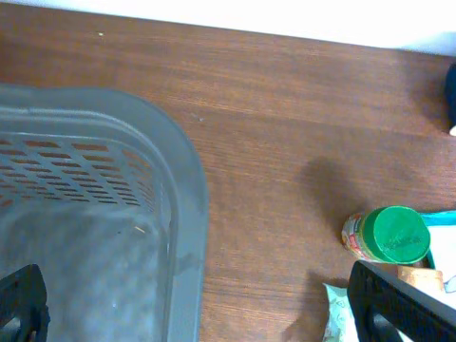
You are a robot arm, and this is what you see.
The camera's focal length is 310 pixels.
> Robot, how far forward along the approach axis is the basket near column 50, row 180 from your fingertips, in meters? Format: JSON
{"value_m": 0.204}
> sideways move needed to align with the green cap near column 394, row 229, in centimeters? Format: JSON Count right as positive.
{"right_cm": 22.8}
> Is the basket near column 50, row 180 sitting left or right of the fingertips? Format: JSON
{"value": "left"}
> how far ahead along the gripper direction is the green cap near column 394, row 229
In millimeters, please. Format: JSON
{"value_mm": 219}
